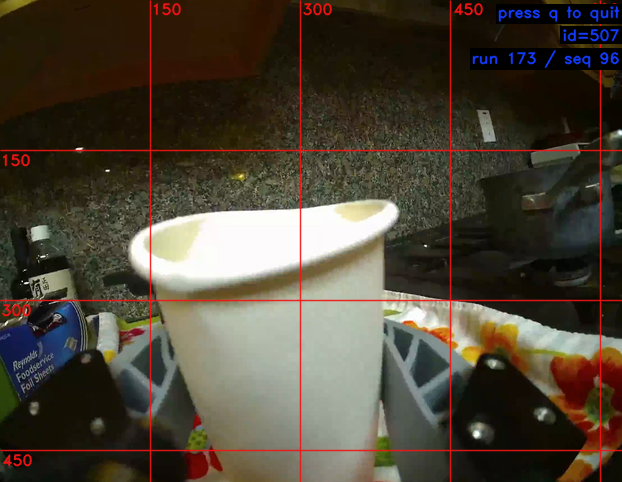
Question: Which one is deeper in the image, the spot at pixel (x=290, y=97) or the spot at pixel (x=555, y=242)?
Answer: spot at pixel (x=290, y=97)

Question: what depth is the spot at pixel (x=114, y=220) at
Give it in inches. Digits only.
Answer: 18

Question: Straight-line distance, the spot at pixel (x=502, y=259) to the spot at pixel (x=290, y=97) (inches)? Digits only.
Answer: 21

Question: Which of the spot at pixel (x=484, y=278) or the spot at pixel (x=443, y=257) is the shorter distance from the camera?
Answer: spot at pixel (x=484, y=278)

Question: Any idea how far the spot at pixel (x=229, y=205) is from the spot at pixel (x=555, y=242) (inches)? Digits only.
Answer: 20

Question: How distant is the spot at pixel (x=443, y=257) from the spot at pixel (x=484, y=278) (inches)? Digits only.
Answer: 5

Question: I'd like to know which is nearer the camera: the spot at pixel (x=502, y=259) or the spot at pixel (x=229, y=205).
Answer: spot at pixel (x=502, y=259)

